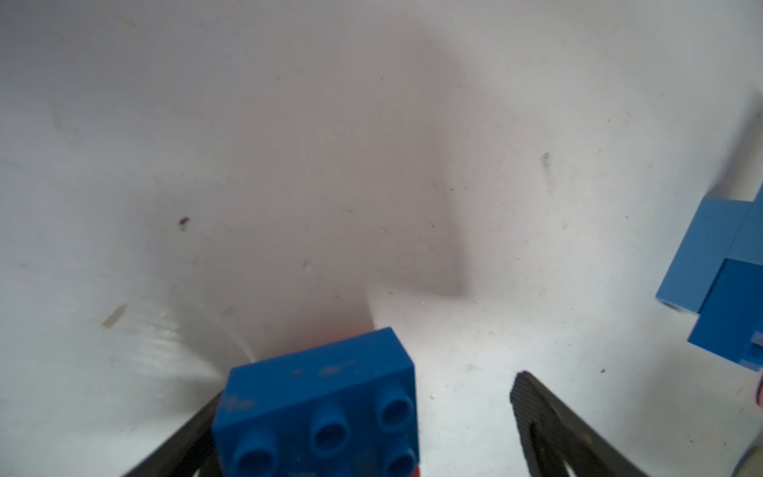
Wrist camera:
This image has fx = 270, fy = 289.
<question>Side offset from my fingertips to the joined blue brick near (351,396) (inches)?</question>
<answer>left: 0.3</answer>
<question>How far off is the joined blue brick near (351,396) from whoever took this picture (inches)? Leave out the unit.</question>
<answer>2.7</answer>
